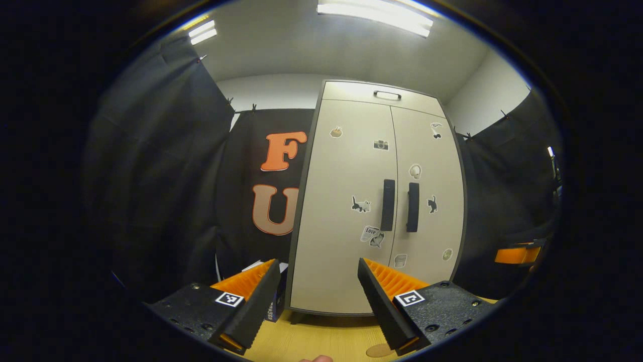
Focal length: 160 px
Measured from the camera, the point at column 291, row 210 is 92.8cm away.
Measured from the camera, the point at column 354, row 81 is 57.5cm away.
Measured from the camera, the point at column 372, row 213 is 41.4cm away.
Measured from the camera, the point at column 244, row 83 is 187.2cm away.
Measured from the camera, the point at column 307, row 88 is 177.5cm away.
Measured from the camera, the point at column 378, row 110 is 51.1cm away.
